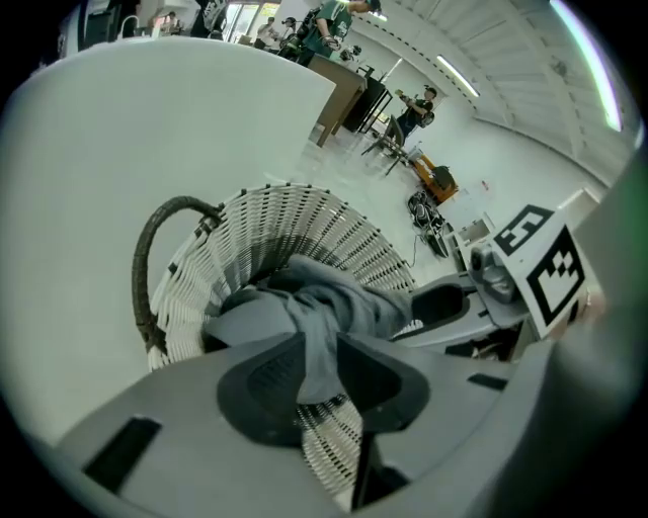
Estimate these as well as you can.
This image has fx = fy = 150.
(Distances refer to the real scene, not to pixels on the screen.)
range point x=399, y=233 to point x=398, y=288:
109.8 cm
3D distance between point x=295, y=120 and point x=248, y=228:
40.5 cm
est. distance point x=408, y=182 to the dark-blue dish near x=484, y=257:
No dark-blue dish in this image
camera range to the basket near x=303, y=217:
31.9 cm
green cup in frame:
False
